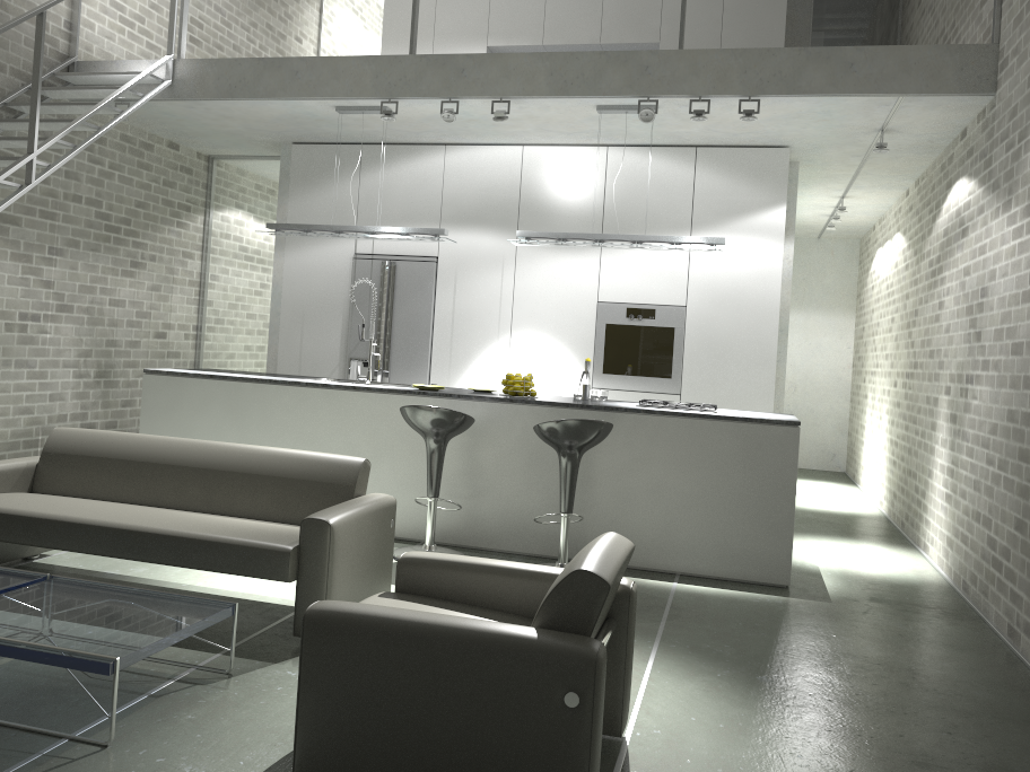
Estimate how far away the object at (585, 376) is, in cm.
679.1
